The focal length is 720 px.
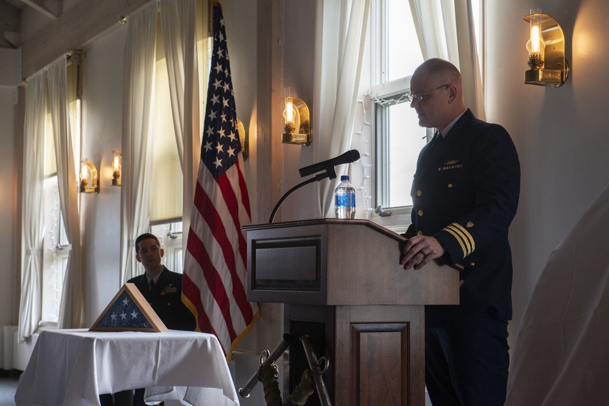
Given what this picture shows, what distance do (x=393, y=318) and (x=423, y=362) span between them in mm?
182

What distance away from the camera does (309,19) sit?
4605 millimetres

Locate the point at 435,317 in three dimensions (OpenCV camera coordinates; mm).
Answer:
(421, 367, 2301)

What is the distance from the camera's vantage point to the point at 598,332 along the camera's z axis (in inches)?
22.7

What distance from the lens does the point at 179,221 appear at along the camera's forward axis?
6027mm

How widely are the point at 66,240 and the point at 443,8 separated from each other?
6409 millimetres

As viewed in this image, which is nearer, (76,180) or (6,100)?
(76,180)

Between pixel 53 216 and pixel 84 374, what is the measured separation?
6054 mm

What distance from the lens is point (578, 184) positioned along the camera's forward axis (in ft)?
8.89

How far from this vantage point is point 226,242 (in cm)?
484

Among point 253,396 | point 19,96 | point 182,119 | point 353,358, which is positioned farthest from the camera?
point 19,96

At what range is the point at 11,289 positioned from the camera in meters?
9.47

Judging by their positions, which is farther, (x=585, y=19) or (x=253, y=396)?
(x=253, y=396)

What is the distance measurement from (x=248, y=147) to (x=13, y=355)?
5.69 meters

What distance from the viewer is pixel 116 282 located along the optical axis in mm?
6855

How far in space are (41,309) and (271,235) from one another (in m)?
7.30

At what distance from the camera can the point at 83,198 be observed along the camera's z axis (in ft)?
25.6

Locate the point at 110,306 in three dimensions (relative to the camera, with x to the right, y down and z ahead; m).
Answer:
(-0.99, 0.53, 3.65)

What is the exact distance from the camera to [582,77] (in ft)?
8.93

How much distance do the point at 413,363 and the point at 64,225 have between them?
21.4 ft

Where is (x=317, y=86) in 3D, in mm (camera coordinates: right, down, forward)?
(79, -702, 4309)

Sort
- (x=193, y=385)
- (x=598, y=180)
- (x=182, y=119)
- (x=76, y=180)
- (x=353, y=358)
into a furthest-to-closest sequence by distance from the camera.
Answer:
(x=76, y=180)
(x=182, y=119)
(x=193, y=385)
(x=598, y=180)
(x=353, y=358)

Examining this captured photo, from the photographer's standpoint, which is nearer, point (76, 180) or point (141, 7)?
point (141, 7)
